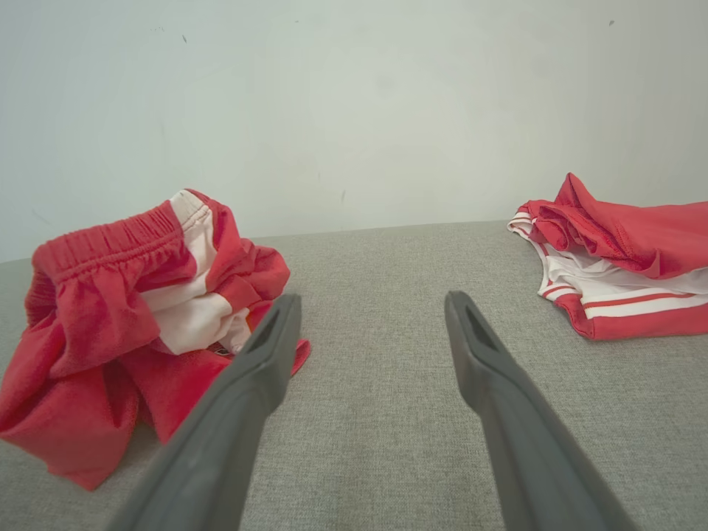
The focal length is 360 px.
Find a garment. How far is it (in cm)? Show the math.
Pixel: (153, 290)
Endpoints: (25, 450), (212, 200)
Span in the image = √((212 - 25)² + (450 - 200)²) = 312 px
Physical span ≈ 15.1 cm
Depth = focal length · physical span / span in the image = 360 · 15.1 / 312 = 17.4 cm
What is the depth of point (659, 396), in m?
0.204
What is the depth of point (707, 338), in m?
0.237
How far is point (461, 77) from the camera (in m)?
0.513
